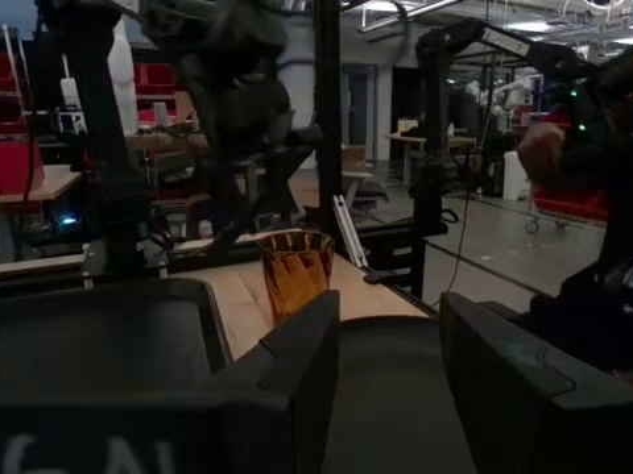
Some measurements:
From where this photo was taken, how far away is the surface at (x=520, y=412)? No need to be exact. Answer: 63 mm
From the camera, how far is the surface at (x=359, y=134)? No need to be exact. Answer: 4387 mm
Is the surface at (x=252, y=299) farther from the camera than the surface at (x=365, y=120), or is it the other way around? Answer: the surface at (x=365, y=120)
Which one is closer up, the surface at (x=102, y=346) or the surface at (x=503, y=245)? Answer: the surface at (x=102, y=346)
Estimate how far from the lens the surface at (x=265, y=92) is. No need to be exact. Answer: 461 mm
